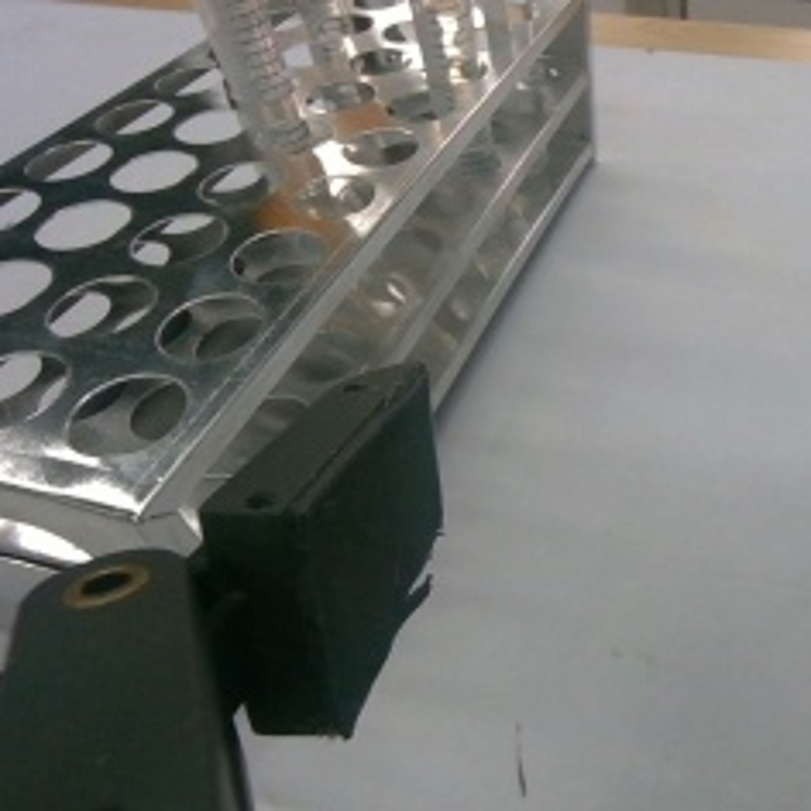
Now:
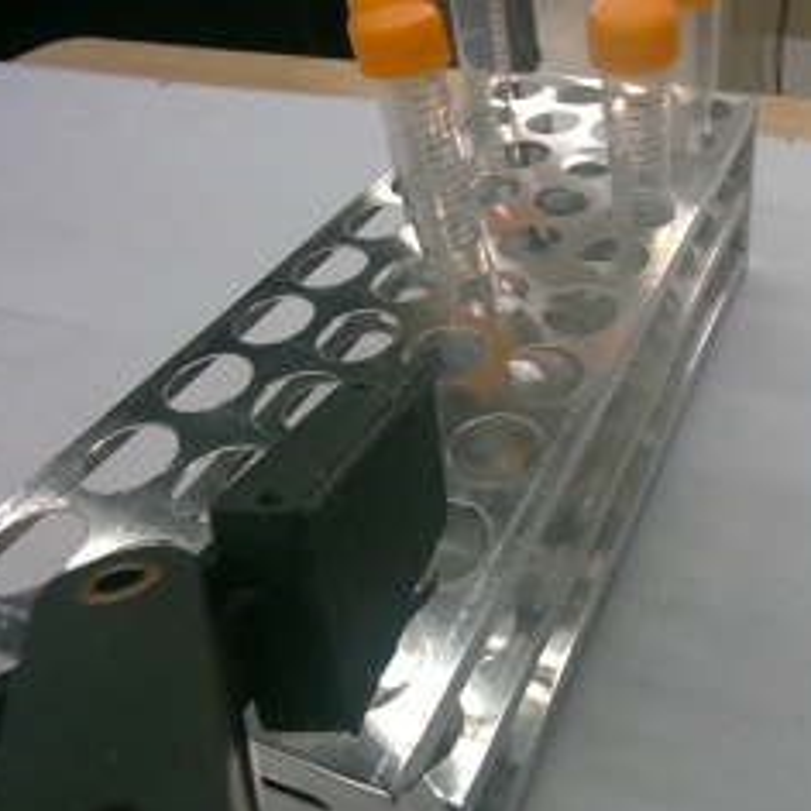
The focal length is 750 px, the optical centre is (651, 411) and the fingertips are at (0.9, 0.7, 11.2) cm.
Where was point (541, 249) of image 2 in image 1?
[350, 101]
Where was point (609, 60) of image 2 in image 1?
out of view
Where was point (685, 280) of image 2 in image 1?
[510, 150]
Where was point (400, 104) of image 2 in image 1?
out of view
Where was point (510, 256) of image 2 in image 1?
[318, 106]
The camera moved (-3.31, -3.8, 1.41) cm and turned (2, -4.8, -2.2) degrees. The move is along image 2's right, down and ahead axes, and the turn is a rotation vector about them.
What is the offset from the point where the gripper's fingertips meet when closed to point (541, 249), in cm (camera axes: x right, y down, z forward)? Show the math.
Same point in image 1: (350, 101)
Lens distortion: small
With the camera's turn undone = (350, 101) rotated by (-2, 4.8, 2.2) degrees = (435, 130)
Disparity in y = 130 − 249 = -119 px
Pixels from centre = 130 − 411 = -281 px
Depth = (focal length × move down − pixels from centre × move ahead) / disparity = (750 × (-3.8) − (-281) × 1.41) / (-119) = (-2850 − (-396.21)) / (-119) = -2453.79 / (-119) = 20.6 cm
Right of the camera = (x − centre x) × depth / focal length = (541 − 651) × 20.6 / 750 = -3.0 cm
Down from the camera = (y − centre y) × depth / focal length = (249 − 411) × 20.6 / 750 = -4.4 cm
From the fingertips = (right, down, depth) − fingertips = (-3.0, -4.4, 20.6) − (0.9, 0.7, 11.2) = (-3.9, -5.1, 9.4) cm
Would the fingertips close on that exact spot? no
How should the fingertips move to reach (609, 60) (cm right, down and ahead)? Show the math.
Same point in image 1: out of view, so can't triangulate
Estimated depth ≈ 16.9 cm
Right of the camera = (x − centre x) × depth / focal length = (609 − 651) × 16.9 / 750 = -0.9 cm
Down from the camera = (y − centre y) × depth / focal length = (60 − 411) × 16.9 / 750 = -7.9 cm
From the fingertips = (right, down, depth) − fingertips = (-0.9, -7.9, 16.9) − (0.9, 0.7, 11.2) = (-1.8, -8.6, 5.7) cm
Would the fingertips close on that exact spot? no
